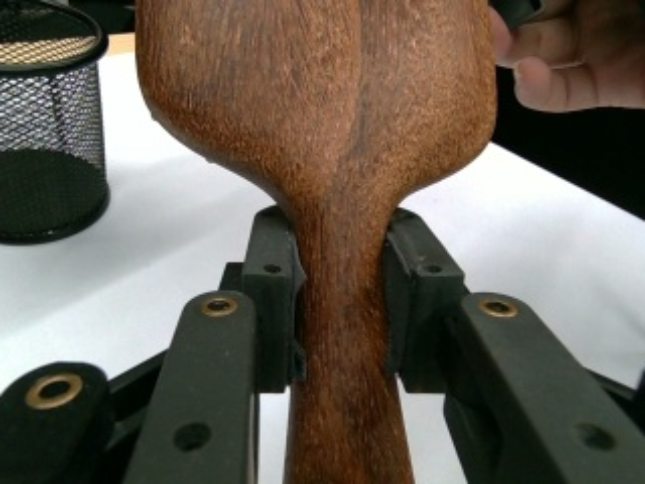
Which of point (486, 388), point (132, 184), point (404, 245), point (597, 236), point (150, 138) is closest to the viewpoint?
point (486, 388)

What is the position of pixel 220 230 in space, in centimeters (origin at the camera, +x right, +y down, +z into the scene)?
(-6.4, -0.7, 27.3)

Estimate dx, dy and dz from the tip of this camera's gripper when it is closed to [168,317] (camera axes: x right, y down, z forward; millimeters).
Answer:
(-83, 36, 105)

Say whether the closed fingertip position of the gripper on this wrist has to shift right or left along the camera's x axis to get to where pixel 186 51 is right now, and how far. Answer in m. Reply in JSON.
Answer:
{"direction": "left", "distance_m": 0.034}

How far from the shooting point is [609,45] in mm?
178

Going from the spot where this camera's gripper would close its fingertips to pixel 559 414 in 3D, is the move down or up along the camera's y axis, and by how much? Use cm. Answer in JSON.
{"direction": "down", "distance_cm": 1.8}

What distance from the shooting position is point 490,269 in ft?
1.062

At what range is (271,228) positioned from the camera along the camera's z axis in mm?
92

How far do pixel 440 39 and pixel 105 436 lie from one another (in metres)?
0.094

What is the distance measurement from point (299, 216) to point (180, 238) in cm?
18.7

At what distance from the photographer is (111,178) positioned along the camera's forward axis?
0.280m

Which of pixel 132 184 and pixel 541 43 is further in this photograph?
pixel 132 184

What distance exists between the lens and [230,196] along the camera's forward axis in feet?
0.985

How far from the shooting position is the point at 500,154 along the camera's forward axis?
1.579 ft

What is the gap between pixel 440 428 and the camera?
215mm

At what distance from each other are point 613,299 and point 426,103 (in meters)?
0.321

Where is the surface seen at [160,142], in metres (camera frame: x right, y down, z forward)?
(-0.122, -0.075, 0.324)

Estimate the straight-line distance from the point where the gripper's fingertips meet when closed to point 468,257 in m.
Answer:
0.238

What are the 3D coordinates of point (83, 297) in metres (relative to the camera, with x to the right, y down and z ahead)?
(-0.118, 0.027, 0.211)

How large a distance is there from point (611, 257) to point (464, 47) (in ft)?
1.189

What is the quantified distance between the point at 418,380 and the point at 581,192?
461 mm

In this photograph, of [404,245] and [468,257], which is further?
[468,257]

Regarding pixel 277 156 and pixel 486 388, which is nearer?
pixel 486 388

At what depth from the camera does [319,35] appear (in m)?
0.089

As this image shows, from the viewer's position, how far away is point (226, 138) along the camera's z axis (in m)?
0.090

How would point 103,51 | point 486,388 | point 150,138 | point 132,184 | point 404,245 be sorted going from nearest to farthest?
point 486,388
point 404,245
point 103,51
point 132,184
point 150,138

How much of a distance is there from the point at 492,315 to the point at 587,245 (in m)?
0.374
